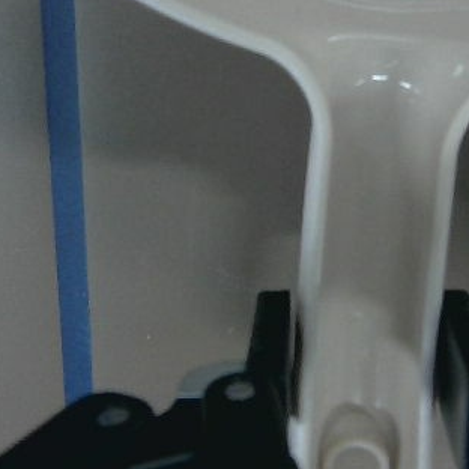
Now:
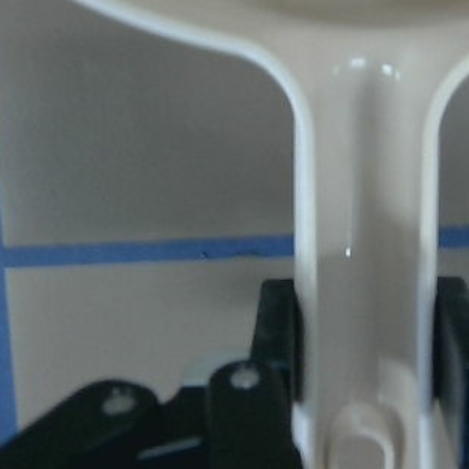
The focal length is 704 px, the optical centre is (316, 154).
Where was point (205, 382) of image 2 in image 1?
on the gripper
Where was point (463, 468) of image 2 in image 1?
on the gripper
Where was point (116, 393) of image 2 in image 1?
on the gripper
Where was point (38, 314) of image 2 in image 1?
out of view
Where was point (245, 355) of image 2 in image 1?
on the gripper
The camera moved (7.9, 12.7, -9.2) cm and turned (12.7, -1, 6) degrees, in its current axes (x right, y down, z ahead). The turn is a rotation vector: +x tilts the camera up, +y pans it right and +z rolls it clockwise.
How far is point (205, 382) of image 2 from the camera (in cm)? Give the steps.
Same point in image 1: it moves with the camera, so can't triangulate
Depth by eye ≈ 11.1 cm
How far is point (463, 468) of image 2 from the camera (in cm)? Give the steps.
Same point in image 1: it moves with the camera, so can't triangulate
Depth by eye ≈ 12.6 cm
